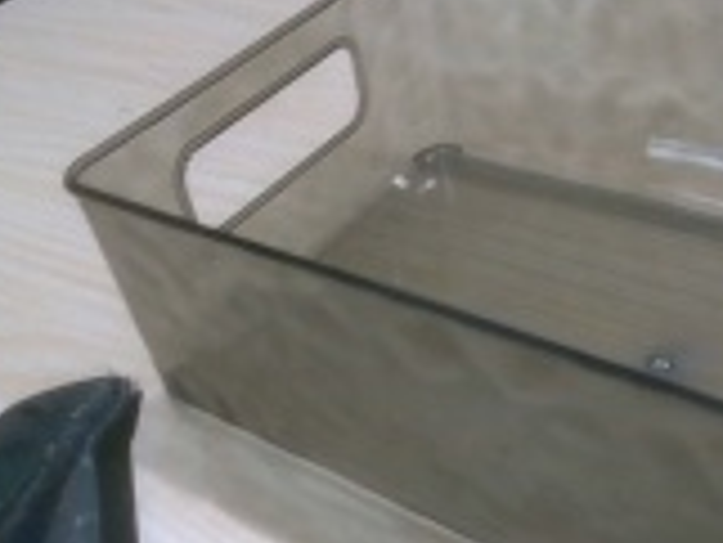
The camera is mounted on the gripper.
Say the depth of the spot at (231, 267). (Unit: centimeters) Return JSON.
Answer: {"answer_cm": 22.0}
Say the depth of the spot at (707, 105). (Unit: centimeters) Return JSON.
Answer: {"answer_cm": 30.2}
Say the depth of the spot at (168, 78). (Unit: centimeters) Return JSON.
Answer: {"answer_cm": 47.8}
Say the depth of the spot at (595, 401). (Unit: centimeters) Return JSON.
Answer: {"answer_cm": 16.9}
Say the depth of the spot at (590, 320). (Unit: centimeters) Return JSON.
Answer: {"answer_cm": 28.9}
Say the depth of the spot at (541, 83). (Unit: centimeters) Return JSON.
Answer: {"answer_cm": 33.4}
